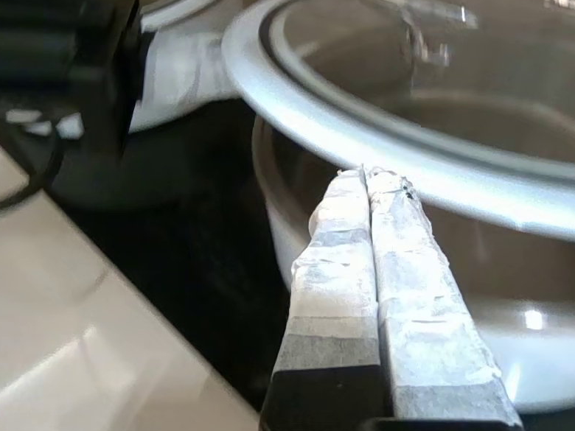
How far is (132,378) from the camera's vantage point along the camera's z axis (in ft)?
1.08

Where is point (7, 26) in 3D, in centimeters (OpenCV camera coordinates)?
(-12.6, -8.6, 22.2)

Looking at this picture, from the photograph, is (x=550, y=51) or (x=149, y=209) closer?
(x=550, y=51)

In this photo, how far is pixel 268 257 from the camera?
1.296ft

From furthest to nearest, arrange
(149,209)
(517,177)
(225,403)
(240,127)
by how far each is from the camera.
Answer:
(240,127), (149,209), (225,403), (517,177)

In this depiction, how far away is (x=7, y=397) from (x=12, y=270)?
0.12 metres

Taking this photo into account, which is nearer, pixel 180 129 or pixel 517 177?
pixel 517 177

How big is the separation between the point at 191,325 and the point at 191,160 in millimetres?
205

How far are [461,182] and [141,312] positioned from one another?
0.884 ft

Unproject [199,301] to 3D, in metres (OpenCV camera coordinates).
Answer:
(-0.066, 0.065, 0.367)

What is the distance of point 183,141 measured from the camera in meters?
0.53

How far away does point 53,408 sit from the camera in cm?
32.2

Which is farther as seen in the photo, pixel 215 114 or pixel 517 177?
pixel 215 114

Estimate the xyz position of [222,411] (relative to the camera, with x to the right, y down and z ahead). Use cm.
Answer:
(-4.0, 12.2, 30.1)

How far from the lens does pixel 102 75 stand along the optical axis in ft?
0.73

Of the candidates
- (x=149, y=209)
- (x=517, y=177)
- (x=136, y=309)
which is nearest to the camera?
(x=517, y=177)

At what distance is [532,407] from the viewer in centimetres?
27.9

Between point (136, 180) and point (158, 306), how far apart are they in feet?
0.54

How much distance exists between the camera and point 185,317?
0.36 metres

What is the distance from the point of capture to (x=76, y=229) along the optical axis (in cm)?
44.0

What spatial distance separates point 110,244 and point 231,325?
14.5cm

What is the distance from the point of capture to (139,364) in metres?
0.34

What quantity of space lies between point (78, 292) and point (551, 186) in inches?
13.68
